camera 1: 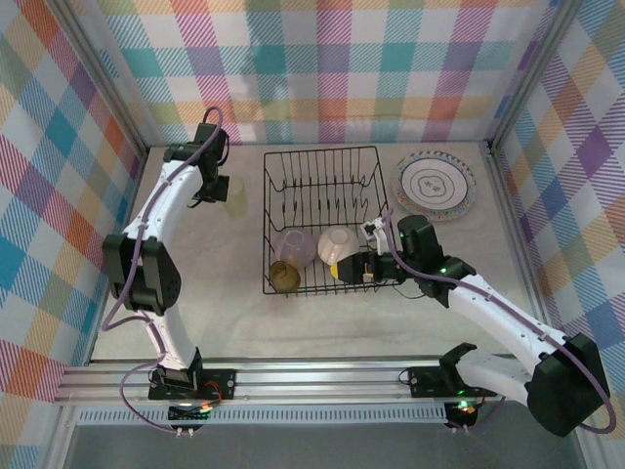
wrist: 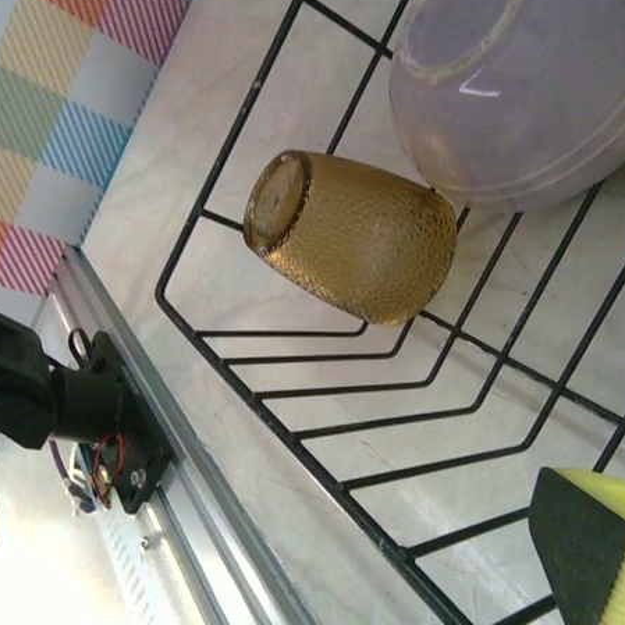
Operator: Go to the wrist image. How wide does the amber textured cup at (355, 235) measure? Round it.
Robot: roughly 0.06 m
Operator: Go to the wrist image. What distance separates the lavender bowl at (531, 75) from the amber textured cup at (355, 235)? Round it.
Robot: roughly 0.08 m
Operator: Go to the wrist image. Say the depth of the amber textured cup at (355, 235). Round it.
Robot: roughly 0.23 m
